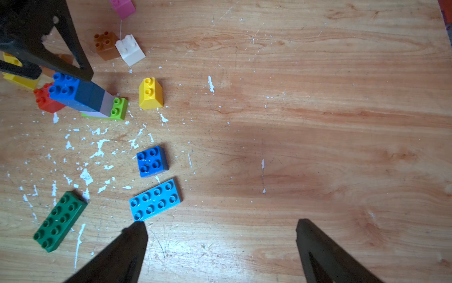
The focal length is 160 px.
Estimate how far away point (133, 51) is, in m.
0.252
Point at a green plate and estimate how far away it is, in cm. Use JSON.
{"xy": [59, 220], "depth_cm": 20.7}
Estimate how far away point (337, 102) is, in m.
0.239
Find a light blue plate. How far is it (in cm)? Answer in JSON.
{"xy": [155, 199], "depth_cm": 21.1}
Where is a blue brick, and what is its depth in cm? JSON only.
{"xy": [152, 161], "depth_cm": 21.3}
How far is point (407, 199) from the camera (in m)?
0.207
